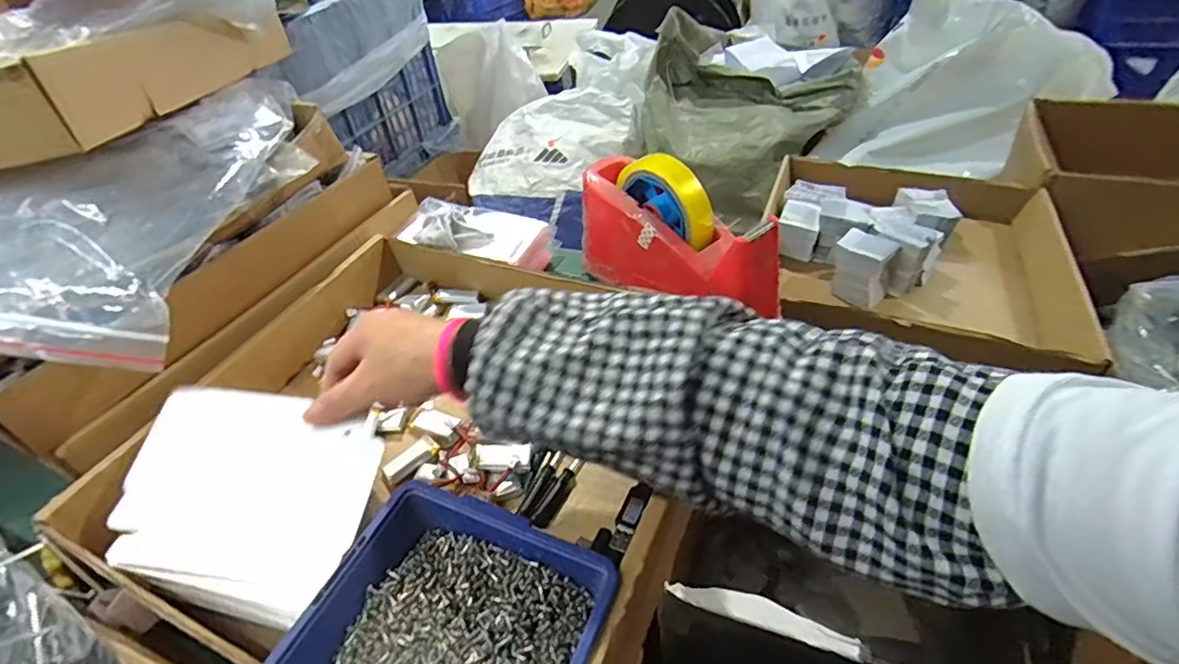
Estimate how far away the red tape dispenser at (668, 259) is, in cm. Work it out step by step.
Opposite edges: (582, 216), (779, 256)
Physical span ≈ 17.3 cm
Span in pixels = sqrt((779 - 582)^2 + (256 - 216)^2) = 201 px
Focal length ≈ 580 px
Depth = focal length * physical span / span in pixels = 580 * 17.3 / 201 = 49.9 cm
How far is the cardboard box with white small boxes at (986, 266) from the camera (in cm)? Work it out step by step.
Opposite edges: (781, 272), (1096, 310)
Physical span ≈ 41.9 cm
Span in pixels = sqrt((1096 - 781)^2 + (310 - 272)^2) = 317 px
Depth = focal length * physical span / span in pixels = 580 * 41.9 / 317 = 76.7 cm
